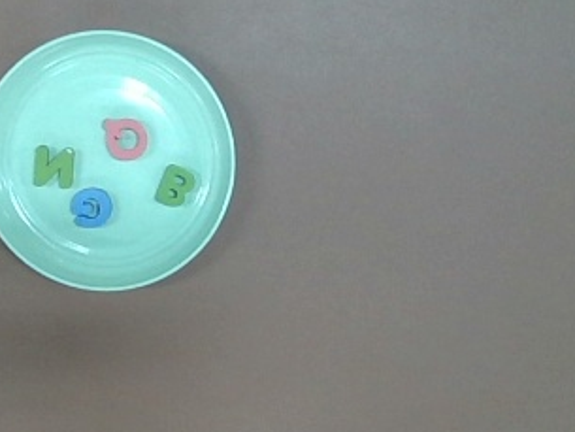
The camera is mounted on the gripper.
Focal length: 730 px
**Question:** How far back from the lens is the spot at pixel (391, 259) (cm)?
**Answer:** around 61.1cm

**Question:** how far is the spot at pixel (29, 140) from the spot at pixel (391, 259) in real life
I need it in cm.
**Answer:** around 30.5cm

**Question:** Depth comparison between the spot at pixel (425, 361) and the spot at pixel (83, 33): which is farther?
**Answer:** the spot at pixel (425, 361)

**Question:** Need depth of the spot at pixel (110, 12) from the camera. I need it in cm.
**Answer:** around 54.9cm

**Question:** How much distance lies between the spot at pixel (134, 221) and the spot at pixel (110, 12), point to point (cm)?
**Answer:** around 16.3cm

